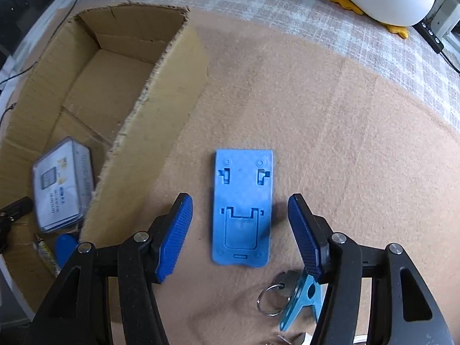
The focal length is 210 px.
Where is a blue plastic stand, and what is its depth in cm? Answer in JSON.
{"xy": [242, 172], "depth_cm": 12.8}
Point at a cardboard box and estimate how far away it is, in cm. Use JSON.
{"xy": [118, 81], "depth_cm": 16.0}
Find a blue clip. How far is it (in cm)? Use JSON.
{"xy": [307, 294], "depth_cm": 9.7}
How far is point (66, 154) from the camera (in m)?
0.121
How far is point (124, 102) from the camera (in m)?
0.153
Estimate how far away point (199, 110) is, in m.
0.150
